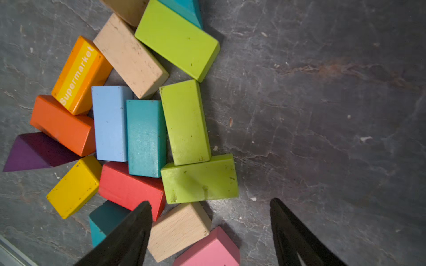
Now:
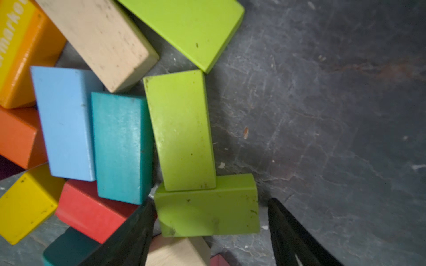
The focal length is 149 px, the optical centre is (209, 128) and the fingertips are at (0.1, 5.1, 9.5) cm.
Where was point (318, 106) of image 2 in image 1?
[280, 98]
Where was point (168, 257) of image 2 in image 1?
[177, 222]
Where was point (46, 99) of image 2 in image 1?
[99, 105]
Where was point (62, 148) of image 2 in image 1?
[106, 138]
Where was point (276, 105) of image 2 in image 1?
[249, 100]
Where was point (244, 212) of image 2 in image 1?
[225, 179]
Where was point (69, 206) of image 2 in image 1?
[107, 183]
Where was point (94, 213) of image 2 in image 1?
[125, 187]
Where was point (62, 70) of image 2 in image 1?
[110, 86]
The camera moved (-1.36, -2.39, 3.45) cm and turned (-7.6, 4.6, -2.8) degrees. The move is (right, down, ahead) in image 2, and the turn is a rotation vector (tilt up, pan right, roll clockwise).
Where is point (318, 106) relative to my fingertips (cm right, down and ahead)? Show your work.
Same point in image 1: (280, 98)
Lens distortion: small
Corrected for the turn = (280, 98) rotated by (7.6, -4.6, 2.8) degrees = (270, 81)
Disparity in x = 270 - 318 = -48 px
Pixels from centre = 270 - 209 = 61 px
Depth = (focal length × move right - pixels from centre × move ahead) / disparity = (149 × (-1.36) - 61 × 3.45) / (-48) = (-202.64 - 210.45) / (-48) = -413.09 / (-48) = 8.6 cm
Right of the camera = (x - centre x) × depth / focal length = (318 - 209) × 8.6 / 149 = 6.3 cm
Down from the camera = (y - centre y) × depth / focal length = (106 - 128) × 8.6 / 149 = -1.3 cm
From the fingertips = (right, down, depth) - fingertips = (6.3, -1.3, 8.6) - (0.1, 5.1, 9.5) = (6.2, -6.4, -0.9) cm
Between the fingers? no
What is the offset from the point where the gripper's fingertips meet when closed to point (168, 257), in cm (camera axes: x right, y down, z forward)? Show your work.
Same point in image 1: (177, 222)
Lens distortion: small
Corrected for the turn = (177, 222) rotated by (7.6, -4.6, 2.8) degrees = (163, 196)
Disparity in y = 196 - 257 = -61 px
Pixels from centre = 196 - 128 = 68 px
Depth = (focal length × move down - pixels from centre × move ahead) / disparity = (149 × (-2.39) - 68 × 3.45) / (-61) = (-356.11 - 234.6) / (-61) = -590.71 / (-61) = 9.7 cm
Right of the camera ≈ -2.7 cm
Down from the camera ≈ 7.8 cm
From the fingertips = (right, down, depth) - fingertips = (-2.7, 7.8, 9.7) - (0.1, 5.1, 9.5) = (-2.8, 2.7, 0.2) cm
Between the fingers? no
